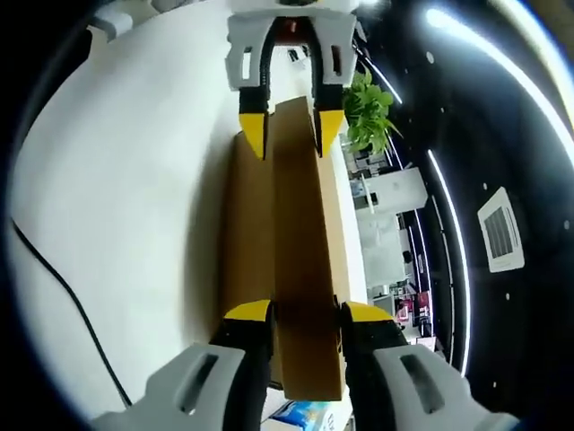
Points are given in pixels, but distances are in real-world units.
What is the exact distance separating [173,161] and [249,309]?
152 millimetres

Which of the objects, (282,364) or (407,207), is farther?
(407,207)

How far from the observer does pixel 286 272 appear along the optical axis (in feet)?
0.38

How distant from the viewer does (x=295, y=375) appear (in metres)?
0.09

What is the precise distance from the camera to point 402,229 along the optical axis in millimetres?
4355

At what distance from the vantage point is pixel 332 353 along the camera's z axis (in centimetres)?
8.7

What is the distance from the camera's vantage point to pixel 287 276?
4.48 inches

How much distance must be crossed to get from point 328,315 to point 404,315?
3.47 meters

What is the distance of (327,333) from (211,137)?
0.766ft

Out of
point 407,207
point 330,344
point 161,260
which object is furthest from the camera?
point 407,207

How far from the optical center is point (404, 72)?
2.59 m

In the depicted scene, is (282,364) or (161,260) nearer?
(282,364)

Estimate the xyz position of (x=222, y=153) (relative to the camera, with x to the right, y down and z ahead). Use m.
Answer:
(-0.097, -0.082, 0.215)

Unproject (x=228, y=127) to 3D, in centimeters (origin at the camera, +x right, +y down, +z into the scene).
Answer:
(-10.2, -13.0, 23.2)

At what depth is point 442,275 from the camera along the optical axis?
3533 millimetres

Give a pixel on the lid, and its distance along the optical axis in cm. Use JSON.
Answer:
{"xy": [301, 252], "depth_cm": 11.7}

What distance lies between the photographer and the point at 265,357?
0.06 metres

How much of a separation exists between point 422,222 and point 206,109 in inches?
200.18
